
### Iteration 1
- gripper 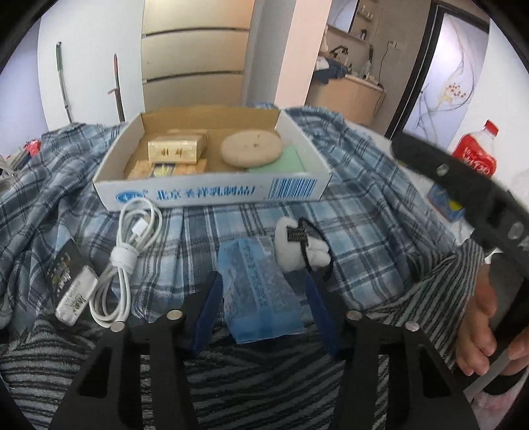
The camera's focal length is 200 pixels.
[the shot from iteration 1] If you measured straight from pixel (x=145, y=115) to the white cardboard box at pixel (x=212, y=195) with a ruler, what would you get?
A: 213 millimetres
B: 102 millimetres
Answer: A: 213 millimetres
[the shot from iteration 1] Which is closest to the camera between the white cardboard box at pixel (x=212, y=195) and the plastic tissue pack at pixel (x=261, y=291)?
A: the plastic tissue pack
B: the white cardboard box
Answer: A: the plastic tissue pack

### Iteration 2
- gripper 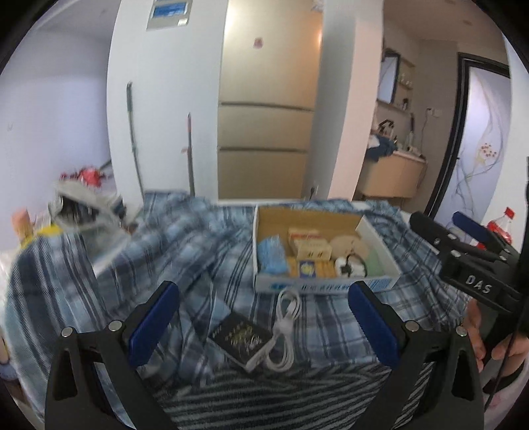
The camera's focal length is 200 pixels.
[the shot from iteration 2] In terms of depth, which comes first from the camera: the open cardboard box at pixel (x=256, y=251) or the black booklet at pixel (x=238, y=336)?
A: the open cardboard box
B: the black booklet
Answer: B: the black booklet
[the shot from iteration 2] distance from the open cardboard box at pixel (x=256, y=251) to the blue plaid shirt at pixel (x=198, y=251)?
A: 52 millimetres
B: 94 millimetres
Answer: B: 94 millimetres

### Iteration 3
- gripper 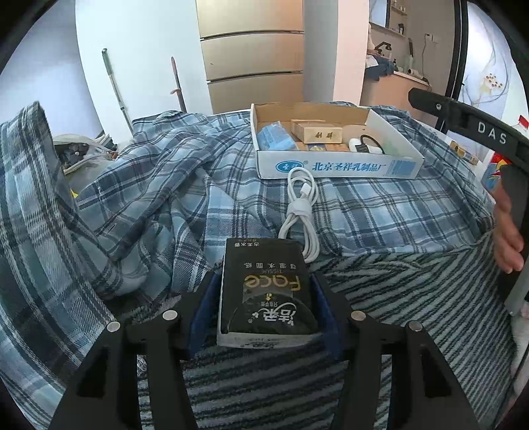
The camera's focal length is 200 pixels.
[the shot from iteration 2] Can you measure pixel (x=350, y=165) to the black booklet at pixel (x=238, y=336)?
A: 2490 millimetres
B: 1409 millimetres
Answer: B: 1409 millimetres

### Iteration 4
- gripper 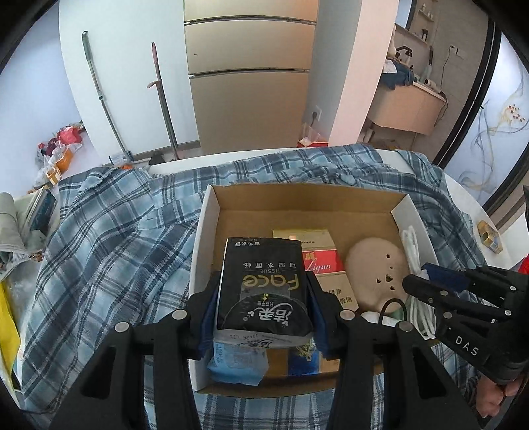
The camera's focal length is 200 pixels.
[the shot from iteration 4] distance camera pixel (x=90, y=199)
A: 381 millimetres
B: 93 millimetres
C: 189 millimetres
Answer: C: 189 millimetres
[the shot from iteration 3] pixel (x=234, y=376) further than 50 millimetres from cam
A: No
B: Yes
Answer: B: Yes
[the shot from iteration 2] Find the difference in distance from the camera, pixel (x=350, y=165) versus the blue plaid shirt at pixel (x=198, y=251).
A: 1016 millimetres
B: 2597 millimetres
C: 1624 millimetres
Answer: A: 1016 millimetres
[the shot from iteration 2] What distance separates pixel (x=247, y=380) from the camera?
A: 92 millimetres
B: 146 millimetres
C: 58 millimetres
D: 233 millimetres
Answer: B: 146 millimetres
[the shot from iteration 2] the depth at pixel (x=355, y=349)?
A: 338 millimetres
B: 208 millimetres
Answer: B: 208 millimetres
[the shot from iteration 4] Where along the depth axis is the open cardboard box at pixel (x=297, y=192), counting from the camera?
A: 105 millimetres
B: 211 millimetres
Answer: B: 211 millimetres
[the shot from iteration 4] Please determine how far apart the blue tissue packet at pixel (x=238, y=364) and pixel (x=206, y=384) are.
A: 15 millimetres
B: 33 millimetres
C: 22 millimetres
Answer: B: 33 millimetres
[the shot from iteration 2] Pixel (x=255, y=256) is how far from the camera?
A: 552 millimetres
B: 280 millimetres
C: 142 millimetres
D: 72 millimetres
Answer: B: 280 millimetres
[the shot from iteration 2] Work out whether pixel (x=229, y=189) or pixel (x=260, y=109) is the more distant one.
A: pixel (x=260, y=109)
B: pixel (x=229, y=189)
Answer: B: pixel (x=229, y=189)
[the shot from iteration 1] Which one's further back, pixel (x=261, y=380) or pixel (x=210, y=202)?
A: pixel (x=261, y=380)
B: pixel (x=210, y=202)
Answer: B: pixel (x=210, y=202)
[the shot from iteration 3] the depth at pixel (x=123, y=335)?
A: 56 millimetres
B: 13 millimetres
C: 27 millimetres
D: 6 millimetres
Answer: A: 56 millimetres
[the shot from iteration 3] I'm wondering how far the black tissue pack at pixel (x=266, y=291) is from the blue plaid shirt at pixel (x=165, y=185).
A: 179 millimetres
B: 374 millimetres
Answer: A: 179 millimetres
